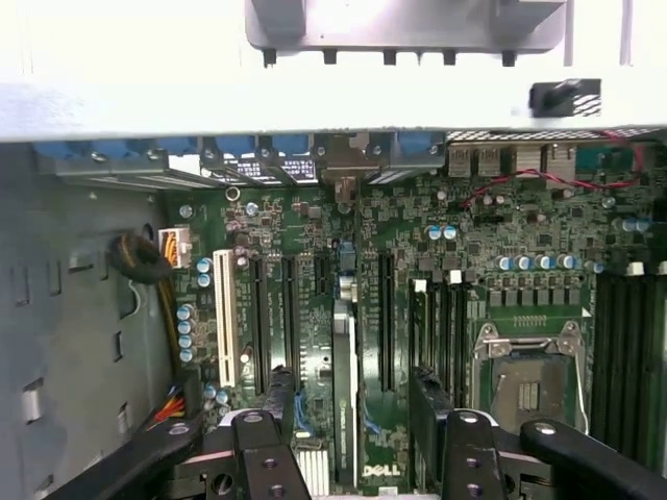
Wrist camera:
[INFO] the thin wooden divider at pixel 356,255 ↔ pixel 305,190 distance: thin wooden divider not found
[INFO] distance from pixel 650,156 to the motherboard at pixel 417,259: 14.4 cm
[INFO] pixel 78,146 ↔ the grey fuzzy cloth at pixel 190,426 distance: grey fuzzy cloth not found
